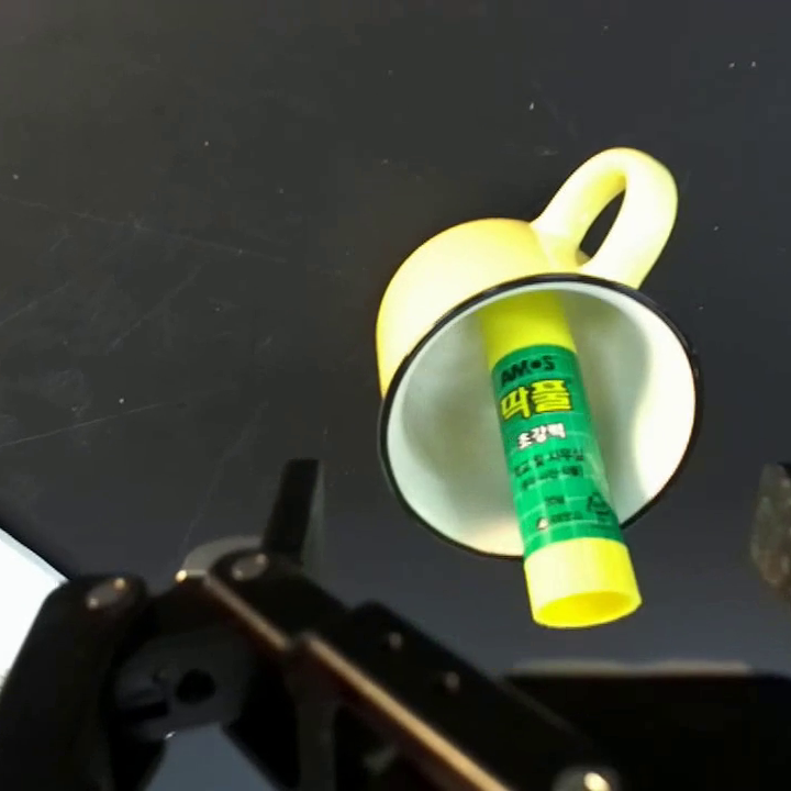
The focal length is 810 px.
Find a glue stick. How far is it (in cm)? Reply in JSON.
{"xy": [582, 589], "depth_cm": 21.5}
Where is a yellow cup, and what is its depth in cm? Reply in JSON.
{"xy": [494, 259], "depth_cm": 24.8}
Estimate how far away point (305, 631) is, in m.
0.094
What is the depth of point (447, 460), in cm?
26.2
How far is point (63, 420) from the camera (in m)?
0.320
